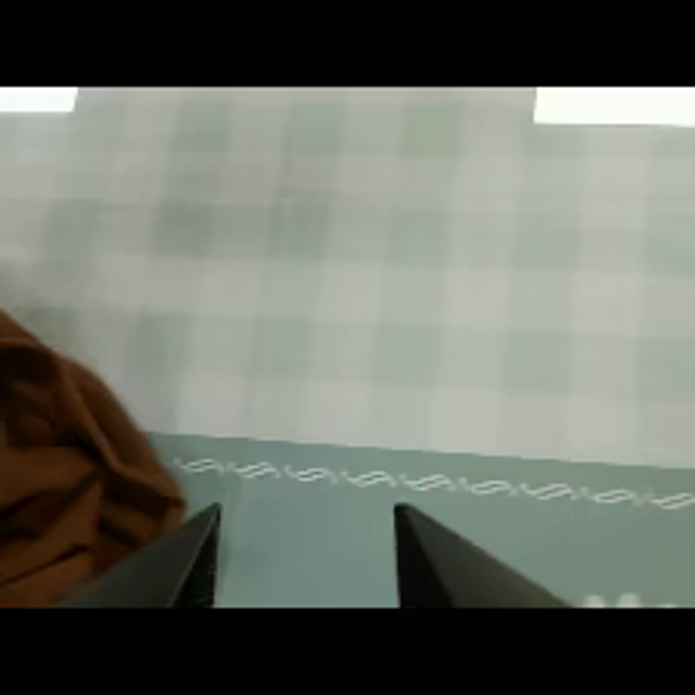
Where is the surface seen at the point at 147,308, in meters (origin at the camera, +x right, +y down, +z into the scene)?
(-0.104, -0.052, 0.480)

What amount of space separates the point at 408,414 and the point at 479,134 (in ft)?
0.658

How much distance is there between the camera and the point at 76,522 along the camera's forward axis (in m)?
0.441

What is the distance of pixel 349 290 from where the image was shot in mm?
468

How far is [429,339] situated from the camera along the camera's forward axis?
454 mm

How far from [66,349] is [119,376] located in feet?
0.141

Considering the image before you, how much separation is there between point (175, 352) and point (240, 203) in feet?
0.375

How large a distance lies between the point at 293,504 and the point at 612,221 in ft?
0.895

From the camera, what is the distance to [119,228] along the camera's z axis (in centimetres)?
49.8

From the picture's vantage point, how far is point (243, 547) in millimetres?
432

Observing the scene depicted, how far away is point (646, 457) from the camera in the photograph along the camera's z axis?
0.421 metres

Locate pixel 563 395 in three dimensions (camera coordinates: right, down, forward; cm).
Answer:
(16.0, 0.6, 43.6)

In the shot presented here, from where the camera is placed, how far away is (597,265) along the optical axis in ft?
1.483

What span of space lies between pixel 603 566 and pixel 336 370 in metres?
0.194

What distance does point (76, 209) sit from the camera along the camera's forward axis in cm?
50.6

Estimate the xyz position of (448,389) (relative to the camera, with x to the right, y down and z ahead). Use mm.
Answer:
(92, 2, 444)

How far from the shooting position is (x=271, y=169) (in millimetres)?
497

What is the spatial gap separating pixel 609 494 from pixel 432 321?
0.148 meters
